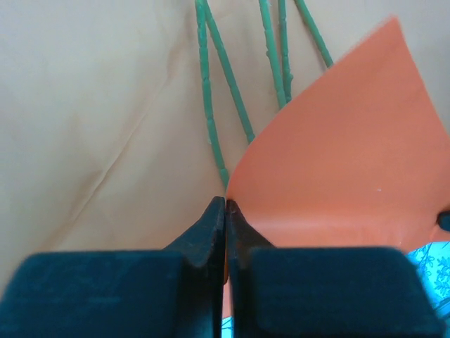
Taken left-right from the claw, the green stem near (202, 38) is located 1.5 cm to the left.
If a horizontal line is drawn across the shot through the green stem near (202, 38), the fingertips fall below it.
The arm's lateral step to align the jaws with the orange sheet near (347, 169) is 8.0 cm to the right.
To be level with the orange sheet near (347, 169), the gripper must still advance 3.5 cm.
